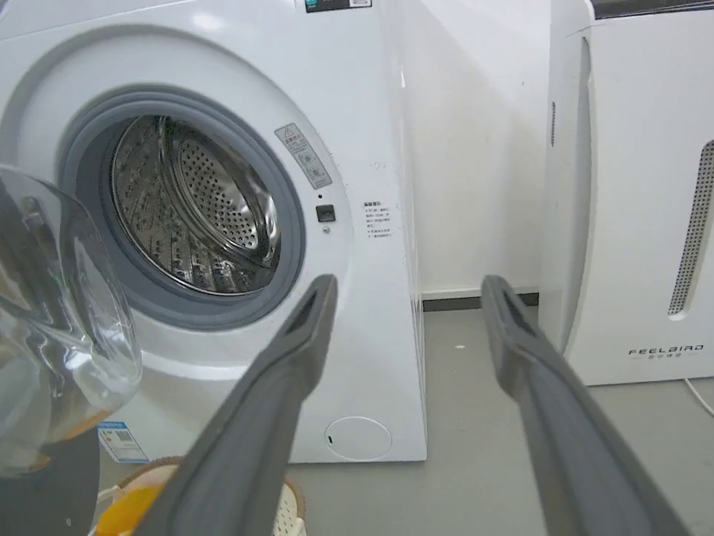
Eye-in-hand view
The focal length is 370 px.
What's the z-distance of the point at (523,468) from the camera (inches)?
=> It's about 23.7 inches away.
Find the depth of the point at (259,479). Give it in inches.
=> I'd say 2.5 inches.
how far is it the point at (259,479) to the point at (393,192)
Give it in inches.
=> roughly 15.3 inches
